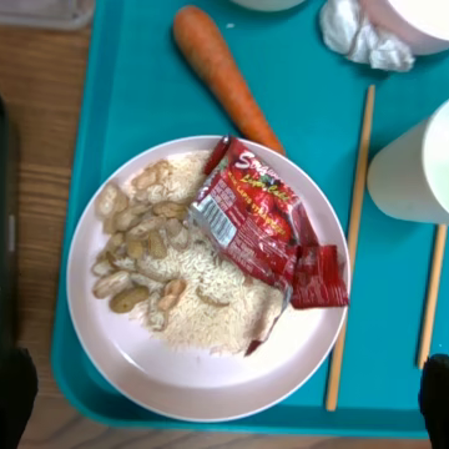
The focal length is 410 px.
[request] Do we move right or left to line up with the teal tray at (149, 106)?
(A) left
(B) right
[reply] A
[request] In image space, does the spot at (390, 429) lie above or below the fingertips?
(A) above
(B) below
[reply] B
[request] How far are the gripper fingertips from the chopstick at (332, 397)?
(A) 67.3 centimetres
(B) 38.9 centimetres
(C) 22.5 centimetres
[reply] C
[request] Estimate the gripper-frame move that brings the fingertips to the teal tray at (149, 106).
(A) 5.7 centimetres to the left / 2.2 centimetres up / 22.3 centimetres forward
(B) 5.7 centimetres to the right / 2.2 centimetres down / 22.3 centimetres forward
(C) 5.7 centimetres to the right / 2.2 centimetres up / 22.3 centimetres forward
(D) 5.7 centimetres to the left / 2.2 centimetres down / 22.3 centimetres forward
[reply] A
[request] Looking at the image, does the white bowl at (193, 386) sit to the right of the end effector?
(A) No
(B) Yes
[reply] A
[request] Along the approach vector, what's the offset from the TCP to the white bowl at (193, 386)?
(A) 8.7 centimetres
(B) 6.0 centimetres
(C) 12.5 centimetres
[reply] C
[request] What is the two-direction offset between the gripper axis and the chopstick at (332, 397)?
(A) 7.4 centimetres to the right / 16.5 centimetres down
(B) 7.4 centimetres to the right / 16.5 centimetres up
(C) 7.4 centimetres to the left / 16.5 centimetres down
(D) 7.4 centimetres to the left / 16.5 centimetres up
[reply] A
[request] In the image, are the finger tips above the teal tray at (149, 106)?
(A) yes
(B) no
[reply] B
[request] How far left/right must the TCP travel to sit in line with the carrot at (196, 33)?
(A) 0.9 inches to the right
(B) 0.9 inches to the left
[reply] B
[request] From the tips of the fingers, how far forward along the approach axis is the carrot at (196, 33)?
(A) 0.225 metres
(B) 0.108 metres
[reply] A
